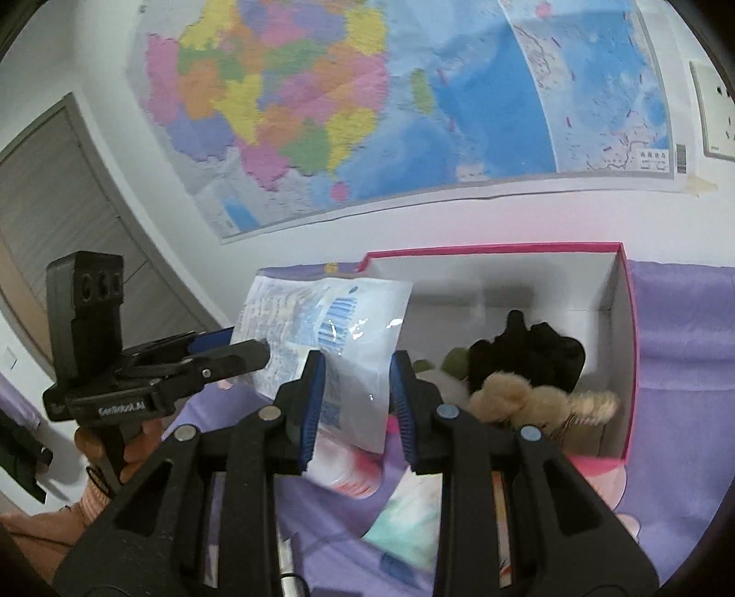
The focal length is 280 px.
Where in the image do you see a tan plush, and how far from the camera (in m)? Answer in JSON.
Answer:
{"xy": [542, 399], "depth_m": 0.149}

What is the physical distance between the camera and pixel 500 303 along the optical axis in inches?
11.57

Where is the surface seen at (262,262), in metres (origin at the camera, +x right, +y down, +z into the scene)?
(-0.238, -0.065, 0.682)

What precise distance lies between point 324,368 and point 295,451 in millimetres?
50

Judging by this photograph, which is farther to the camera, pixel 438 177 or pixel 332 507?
pixel 438 177

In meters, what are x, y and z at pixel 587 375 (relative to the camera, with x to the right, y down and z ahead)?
(0.216, 0.082, 0.190)

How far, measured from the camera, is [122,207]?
1.014 m

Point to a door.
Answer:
(55,193)

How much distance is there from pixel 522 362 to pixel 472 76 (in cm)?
25.1

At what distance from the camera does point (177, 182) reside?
0.649 meters

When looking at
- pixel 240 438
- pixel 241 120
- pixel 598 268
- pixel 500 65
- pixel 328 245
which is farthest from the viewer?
pixel 328 245

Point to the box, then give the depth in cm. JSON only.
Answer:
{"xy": [505, 249], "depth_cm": 23.7}

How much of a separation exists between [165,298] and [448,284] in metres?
1.438

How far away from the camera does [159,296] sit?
120.4cm

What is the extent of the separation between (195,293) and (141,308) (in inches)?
12.74

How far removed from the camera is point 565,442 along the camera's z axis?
0.435 feet

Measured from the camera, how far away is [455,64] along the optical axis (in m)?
0.179

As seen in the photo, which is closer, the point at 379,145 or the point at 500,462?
the point at 500,462

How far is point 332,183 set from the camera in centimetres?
37.2

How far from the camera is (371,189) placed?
1.127ft
